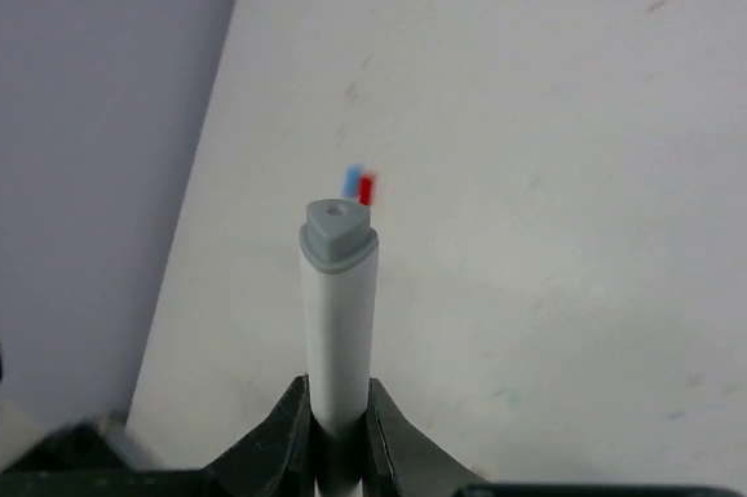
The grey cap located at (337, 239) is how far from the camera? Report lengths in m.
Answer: 0.09 metres.
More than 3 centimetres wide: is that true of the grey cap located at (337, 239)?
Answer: No.
